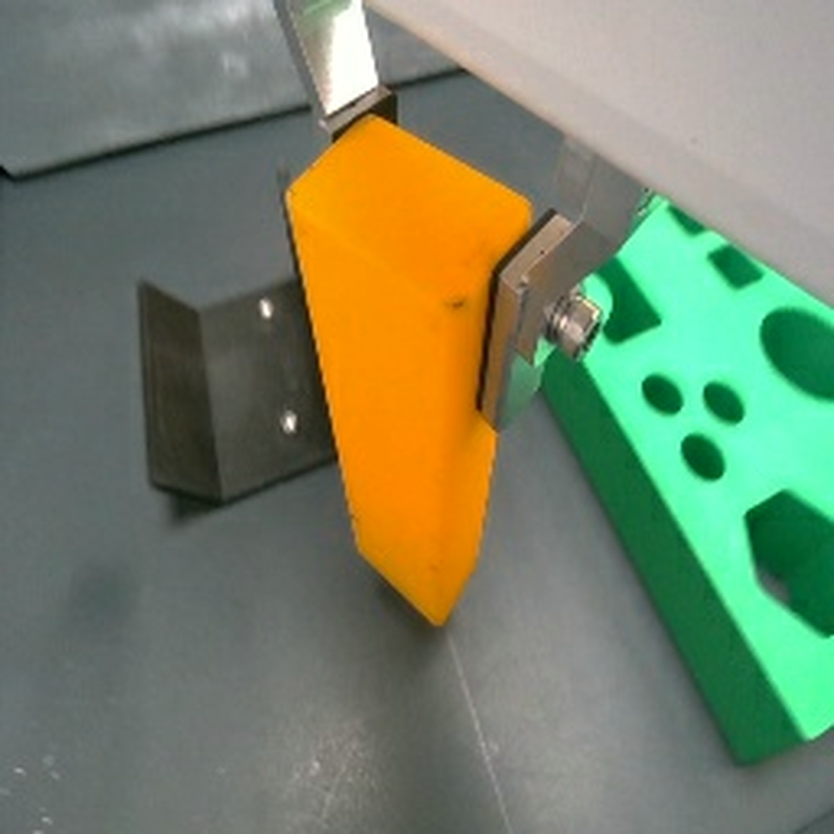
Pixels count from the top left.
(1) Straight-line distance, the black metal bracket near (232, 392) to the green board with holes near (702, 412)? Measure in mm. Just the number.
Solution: 270
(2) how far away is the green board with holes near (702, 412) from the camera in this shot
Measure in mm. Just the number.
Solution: 262
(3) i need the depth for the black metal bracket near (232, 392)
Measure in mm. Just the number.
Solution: 322
